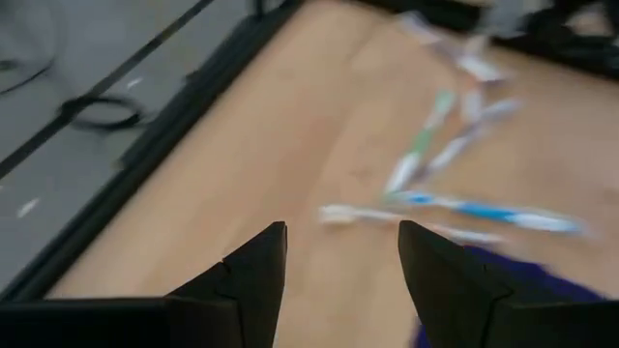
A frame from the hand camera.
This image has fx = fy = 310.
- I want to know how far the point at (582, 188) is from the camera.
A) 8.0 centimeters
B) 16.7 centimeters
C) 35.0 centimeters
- C) 35.0 centimeters
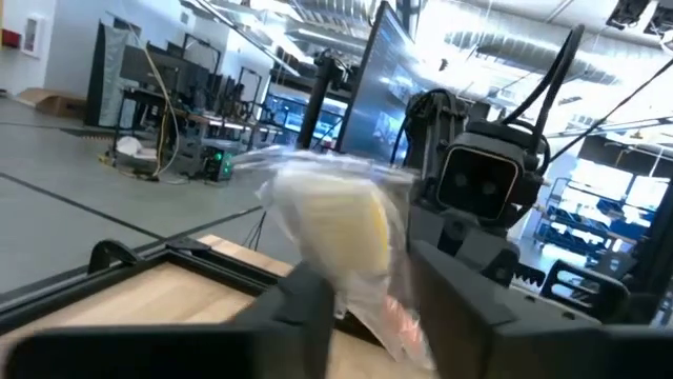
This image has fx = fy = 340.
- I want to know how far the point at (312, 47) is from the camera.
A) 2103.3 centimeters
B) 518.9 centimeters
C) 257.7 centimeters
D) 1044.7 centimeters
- B) 518.9 centimeters
